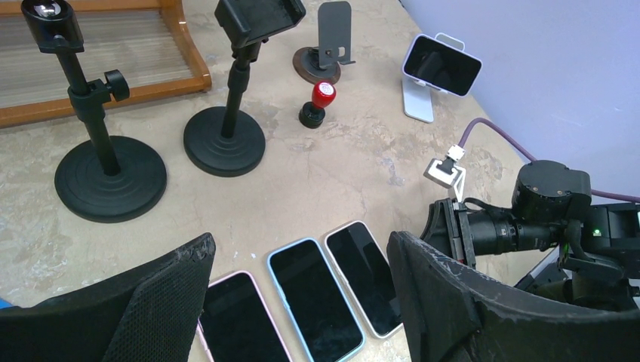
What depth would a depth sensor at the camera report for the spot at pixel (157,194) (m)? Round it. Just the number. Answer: 0.39
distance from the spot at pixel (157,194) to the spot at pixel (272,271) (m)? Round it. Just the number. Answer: 0.17
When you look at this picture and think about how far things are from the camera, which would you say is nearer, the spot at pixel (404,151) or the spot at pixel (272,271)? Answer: spot at pixel (272,271)
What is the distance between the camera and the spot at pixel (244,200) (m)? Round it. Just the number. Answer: 0.44
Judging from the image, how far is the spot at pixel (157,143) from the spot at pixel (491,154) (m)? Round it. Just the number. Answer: 0.63
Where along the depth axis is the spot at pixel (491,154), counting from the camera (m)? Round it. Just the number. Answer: 0.68
